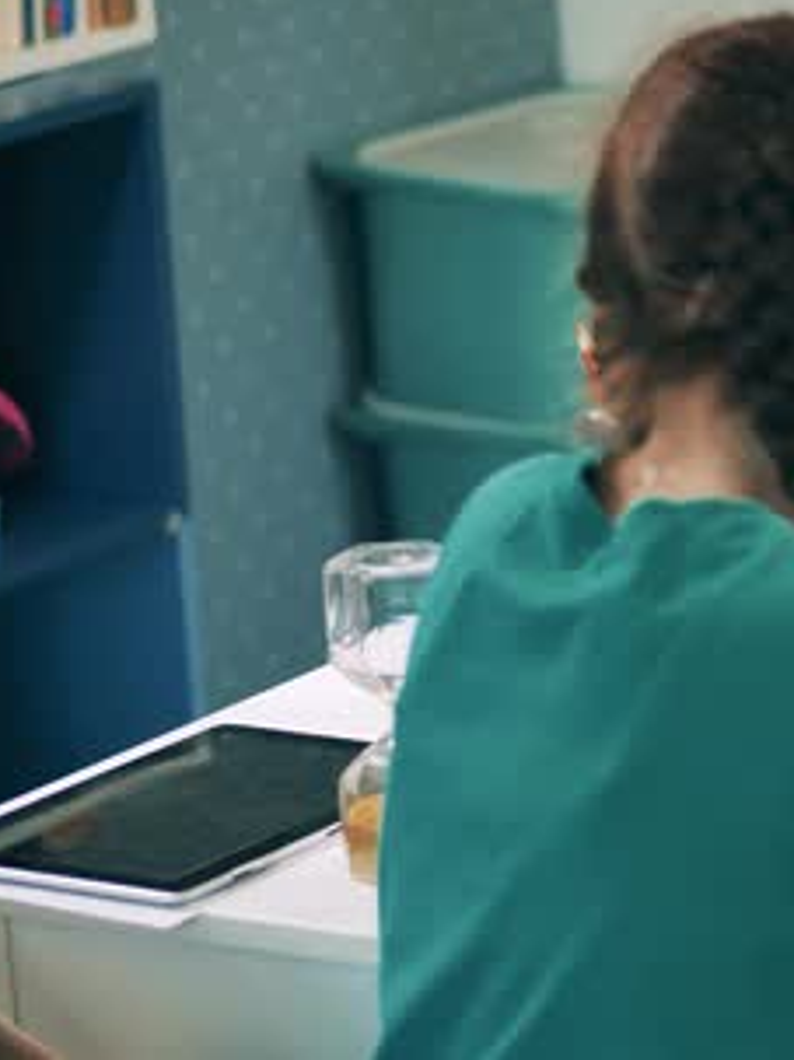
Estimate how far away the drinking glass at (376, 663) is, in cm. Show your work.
Endpoints: (421, 540), (356, 881)
Physical span ≈ 18.8 cm
Span in pixels = √((421 - 356)² + (881 - 540)²) = 347 px
Focal length ≈ 4510 px
Distance from the camera = focal length × physical span / span in pixels = 4510 × 18.8 / 347 = 244.3 cm
